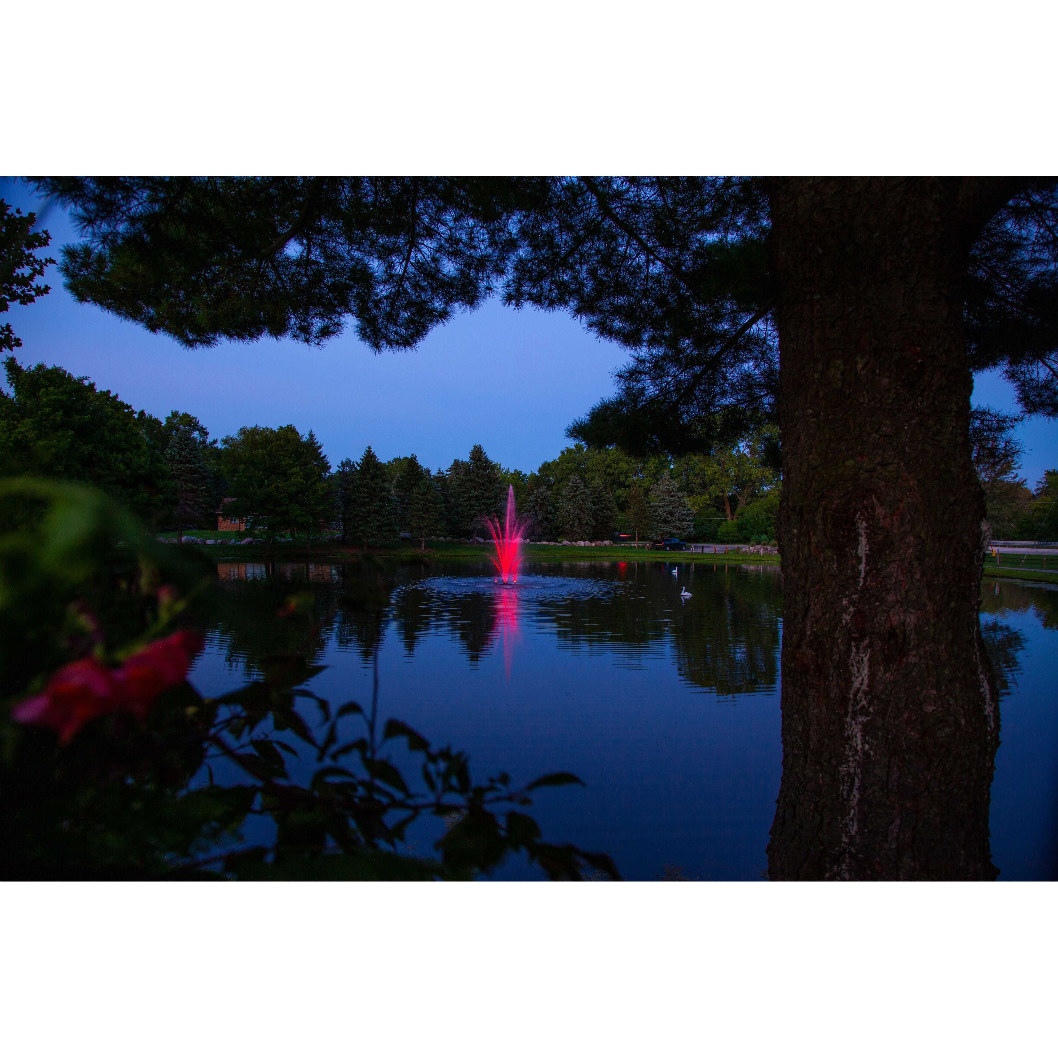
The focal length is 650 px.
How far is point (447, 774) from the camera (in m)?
0.411
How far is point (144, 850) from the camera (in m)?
0.408
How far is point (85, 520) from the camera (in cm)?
35.3
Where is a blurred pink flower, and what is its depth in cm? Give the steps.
Pixel: (109, 687)
Edges: (18, 720), (200, 649)
Size in the image = sqrt((200 - 18)^2 + (720 - 649)^2) = 195 px
Real size: about 10.0 cm
Depth = focal length * real size / size in the image = 650 * 10.0 / 195 = 33.3 cm
